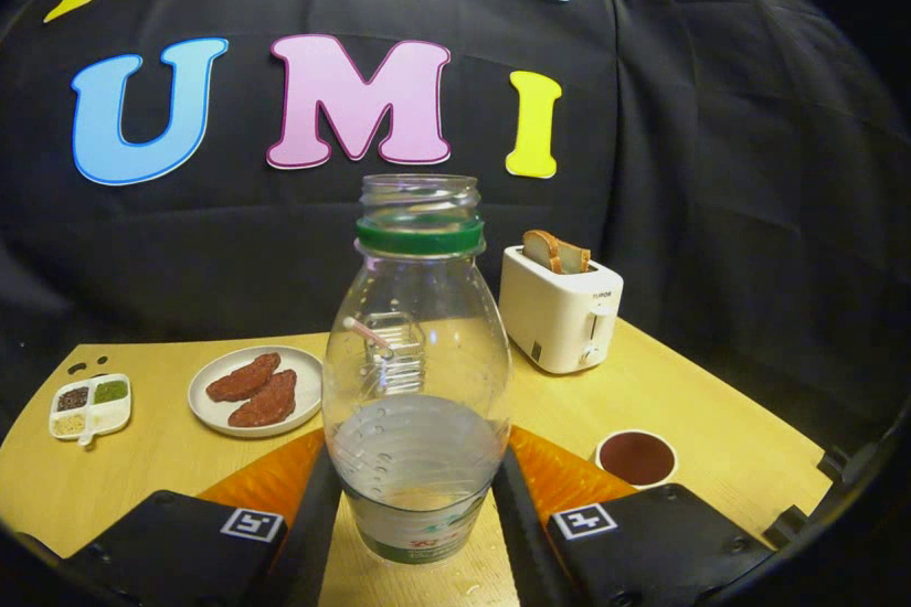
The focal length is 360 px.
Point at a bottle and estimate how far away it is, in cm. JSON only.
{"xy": [419, 345], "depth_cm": 8.9}
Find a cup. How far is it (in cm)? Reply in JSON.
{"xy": [635, 453], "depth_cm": 23.7}
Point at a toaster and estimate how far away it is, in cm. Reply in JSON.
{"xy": [557, 307], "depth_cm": 46.4}
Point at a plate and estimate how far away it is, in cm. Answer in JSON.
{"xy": [213, 412], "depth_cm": 37.7}
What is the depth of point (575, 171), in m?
0.859
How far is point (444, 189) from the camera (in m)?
0.084
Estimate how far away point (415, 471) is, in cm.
9.3
